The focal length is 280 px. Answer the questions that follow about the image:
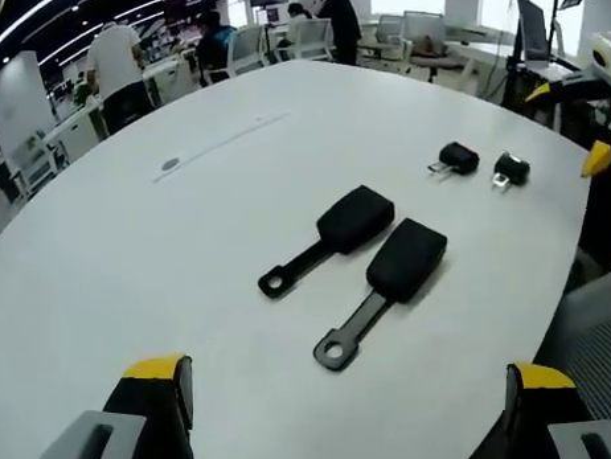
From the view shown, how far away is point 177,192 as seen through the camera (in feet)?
1.28

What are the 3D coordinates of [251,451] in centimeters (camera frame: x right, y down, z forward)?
(-4.6, 16.1, 15.6)

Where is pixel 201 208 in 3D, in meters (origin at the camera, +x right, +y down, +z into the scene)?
(-0.138, -0.027, 0.353)

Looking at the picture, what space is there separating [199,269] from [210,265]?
1.4 cm

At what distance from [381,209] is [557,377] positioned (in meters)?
0.24

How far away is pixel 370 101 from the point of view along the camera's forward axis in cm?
57.5

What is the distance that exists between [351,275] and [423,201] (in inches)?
5.66

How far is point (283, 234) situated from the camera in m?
0.31

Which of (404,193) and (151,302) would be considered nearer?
(151,302)

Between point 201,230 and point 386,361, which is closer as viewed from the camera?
point 386,361

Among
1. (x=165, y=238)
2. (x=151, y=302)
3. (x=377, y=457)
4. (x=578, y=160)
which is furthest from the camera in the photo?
(x=578, y=160)

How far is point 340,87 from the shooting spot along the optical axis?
2.159 ft

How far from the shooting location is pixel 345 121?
0.50m

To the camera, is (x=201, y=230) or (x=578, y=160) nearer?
(x=201, y=230)

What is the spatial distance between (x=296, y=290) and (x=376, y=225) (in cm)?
10.7

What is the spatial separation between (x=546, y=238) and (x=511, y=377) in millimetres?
296

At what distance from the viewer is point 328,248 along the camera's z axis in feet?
0.94

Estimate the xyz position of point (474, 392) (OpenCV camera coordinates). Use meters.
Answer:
(0.129, 0.131, 0.165)

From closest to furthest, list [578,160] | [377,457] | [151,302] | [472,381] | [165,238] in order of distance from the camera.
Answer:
[377,457] → [472,381] → [151,302] → [165,238] → [578,160]

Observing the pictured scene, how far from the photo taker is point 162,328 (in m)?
0.24

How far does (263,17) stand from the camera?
367.2 cm

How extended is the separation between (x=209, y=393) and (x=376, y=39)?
3780 millimetres

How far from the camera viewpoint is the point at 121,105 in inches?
59.90
